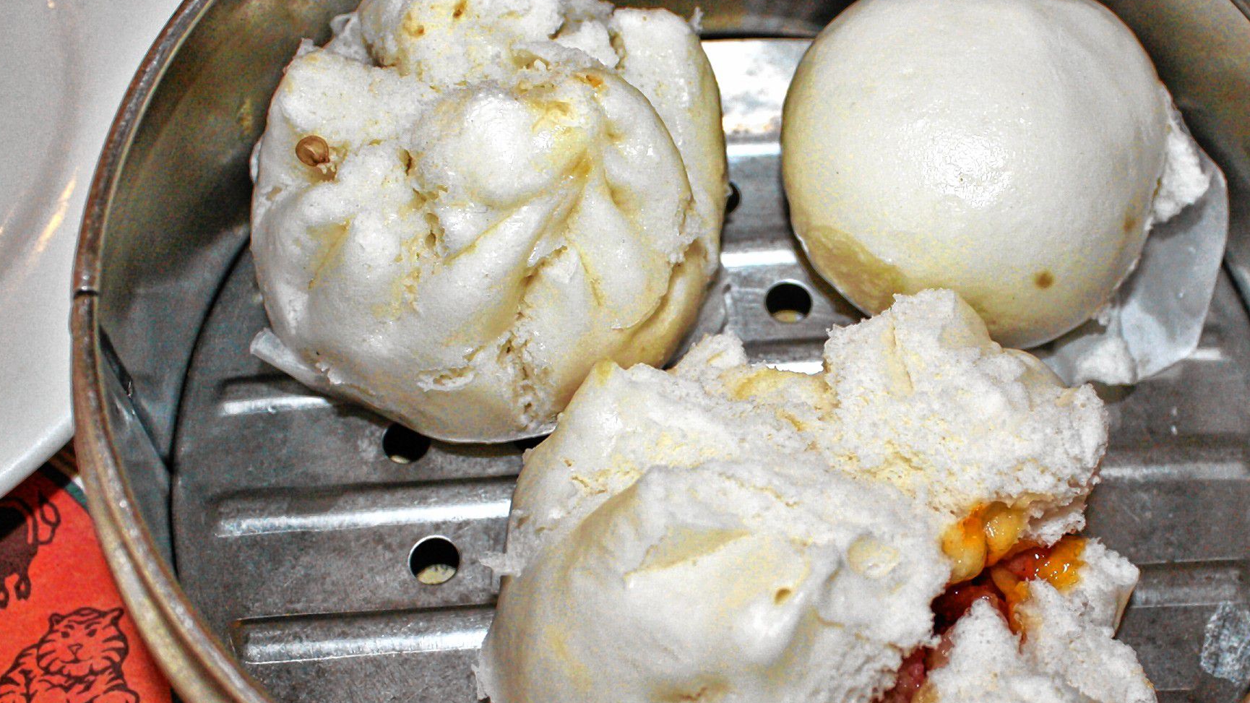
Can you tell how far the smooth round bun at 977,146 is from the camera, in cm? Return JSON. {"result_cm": 23.6}
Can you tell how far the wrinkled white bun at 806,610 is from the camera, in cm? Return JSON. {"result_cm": 19.2}
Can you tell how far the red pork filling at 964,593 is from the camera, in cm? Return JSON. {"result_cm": 21.9}
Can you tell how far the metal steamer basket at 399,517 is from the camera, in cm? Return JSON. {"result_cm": 24.5}
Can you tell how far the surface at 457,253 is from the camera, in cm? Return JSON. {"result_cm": 22.2}
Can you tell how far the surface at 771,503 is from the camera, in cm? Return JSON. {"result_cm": 20.3}
